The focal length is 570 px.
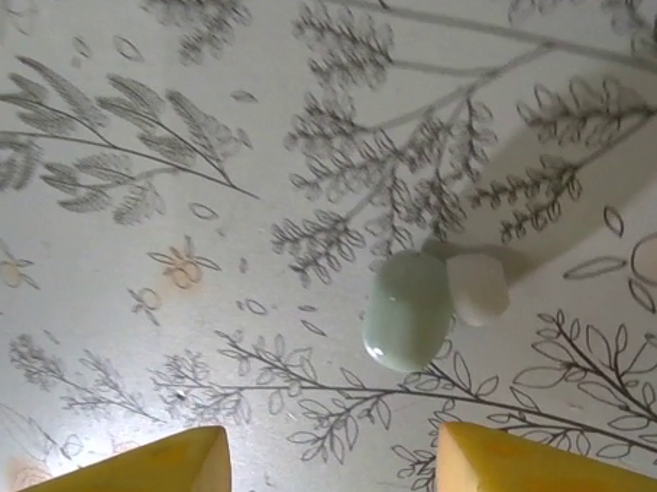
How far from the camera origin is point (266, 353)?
127 mm

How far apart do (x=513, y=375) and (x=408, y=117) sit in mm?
50

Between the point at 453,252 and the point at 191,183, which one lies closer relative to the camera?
the point at 453,252

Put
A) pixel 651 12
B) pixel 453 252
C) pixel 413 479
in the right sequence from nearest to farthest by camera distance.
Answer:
pixel 651 12
pixel 453 252
pixel 413 479

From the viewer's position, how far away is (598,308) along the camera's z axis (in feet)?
0.305

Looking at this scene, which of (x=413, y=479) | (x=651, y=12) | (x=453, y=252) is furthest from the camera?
(x=413, y=479)

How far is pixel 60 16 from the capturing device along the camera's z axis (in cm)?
12.2

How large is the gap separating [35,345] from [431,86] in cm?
13.8

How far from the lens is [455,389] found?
109 millimetres

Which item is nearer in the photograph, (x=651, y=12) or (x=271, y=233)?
(x=651, y=12)

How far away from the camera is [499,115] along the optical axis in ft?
0.294

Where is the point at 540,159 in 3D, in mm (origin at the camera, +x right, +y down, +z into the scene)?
(34, -14, 89)

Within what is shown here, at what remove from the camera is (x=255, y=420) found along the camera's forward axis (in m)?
0.135

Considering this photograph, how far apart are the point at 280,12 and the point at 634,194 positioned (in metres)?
0.066

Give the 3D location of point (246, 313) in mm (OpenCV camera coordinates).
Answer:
(-18, 15, 126)

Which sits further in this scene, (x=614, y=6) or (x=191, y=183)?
(x=191, y=183)

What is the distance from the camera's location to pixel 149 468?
0.076 m

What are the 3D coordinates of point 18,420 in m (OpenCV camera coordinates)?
(-0.101, 0.057, 0.183)

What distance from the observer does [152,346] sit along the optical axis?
14.3cm

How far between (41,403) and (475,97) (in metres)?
0.158

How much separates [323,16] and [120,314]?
0.298 feet

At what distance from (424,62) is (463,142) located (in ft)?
0.048

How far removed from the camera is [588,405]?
0.324 feet
